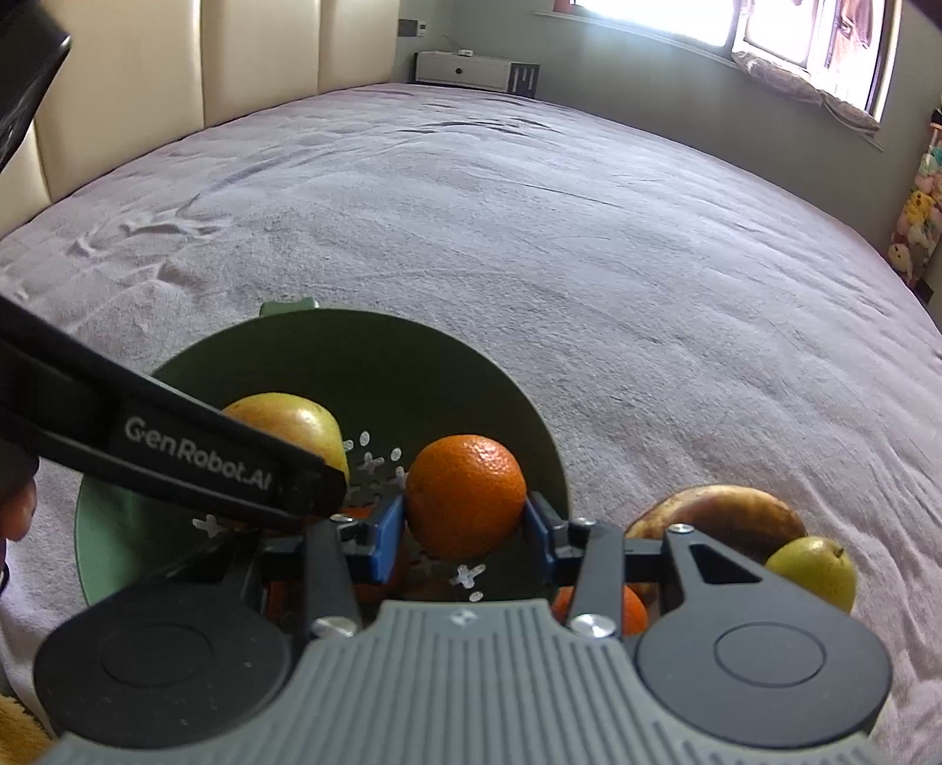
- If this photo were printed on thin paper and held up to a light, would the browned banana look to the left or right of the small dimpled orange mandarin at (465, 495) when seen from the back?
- left
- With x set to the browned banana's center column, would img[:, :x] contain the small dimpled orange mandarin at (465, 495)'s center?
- yes
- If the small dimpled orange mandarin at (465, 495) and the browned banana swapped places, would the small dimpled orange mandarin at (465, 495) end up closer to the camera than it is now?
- no
